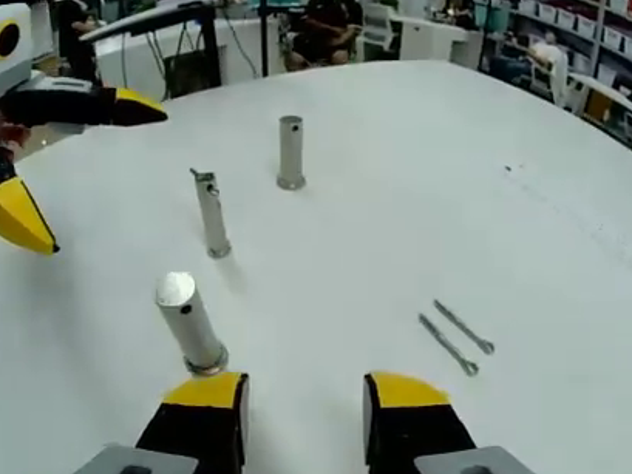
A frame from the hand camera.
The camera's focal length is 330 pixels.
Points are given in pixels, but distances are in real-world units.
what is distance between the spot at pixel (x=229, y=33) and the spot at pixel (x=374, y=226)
Estimated: 194.8 centimeters.
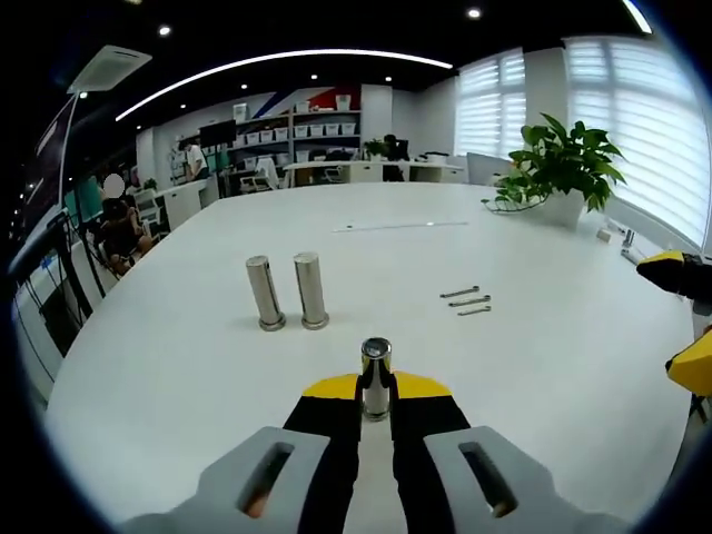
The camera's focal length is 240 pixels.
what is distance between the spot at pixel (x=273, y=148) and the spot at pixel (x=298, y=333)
Estimated: 533.4 centimeters.
